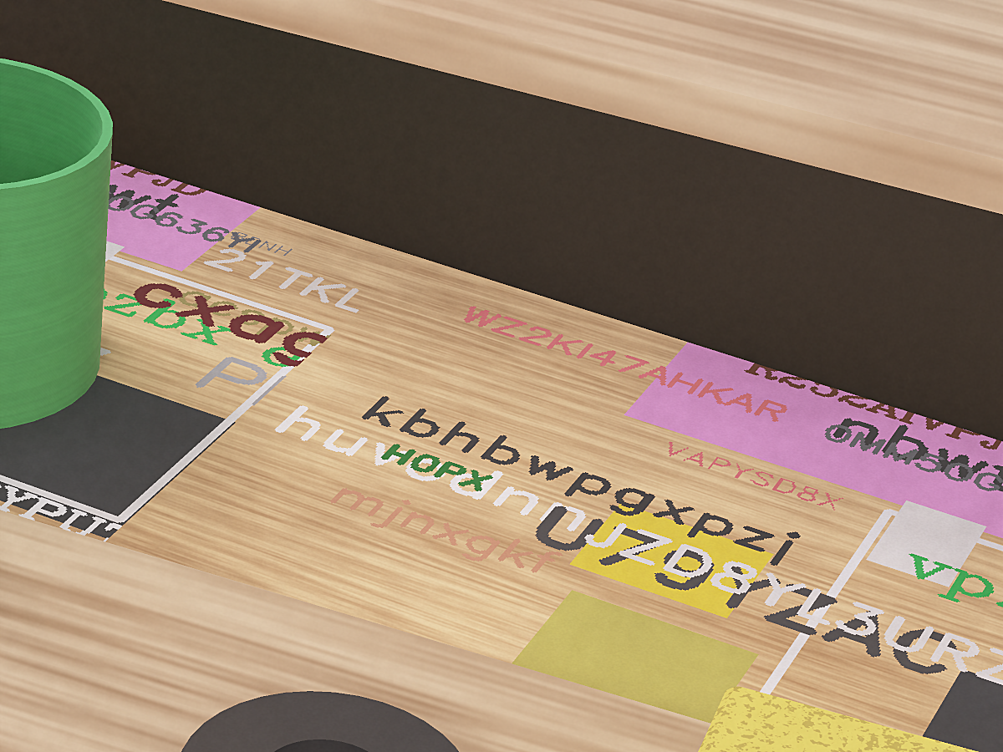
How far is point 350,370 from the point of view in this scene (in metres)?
0.998

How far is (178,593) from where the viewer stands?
2.842 feet

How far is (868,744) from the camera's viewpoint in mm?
784

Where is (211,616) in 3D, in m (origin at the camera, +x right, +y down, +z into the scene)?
(-0.077, 0.064, 0.859)

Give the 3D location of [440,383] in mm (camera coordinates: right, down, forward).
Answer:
(-19, 2, 997)

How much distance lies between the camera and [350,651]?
0.852 metres

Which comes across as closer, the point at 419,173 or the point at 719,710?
the point at 719,710

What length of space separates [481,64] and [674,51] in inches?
1.39

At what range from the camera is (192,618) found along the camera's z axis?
0.857m

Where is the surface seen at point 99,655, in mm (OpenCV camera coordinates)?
(-105, 73, 838)

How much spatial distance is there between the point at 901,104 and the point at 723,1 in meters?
0.048

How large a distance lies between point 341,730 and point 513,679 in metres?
0.073

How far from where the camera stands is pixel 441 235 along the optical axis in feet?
3.476

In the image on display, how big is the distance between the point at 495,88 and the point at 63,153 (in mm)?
142

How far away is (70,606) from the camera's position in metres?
0.856

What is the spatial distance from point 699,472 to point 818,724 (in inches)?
7.49

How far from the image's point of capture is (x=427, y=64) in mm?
591

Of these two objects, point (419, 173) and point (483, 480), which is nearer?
point (483, 480)

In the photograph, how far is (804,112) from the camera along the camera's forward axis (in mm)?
569

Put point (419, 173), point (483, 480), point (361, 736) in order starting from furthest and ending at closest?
point (419, 173), point (483, 480), point (361, 736)

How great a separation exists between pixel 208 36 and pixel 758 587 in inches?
11.14

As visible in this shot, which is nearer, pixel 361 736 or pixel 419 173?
pixel 361 736

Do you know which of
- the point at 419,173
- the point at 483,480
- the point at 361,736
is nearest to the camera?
the point at 361,736
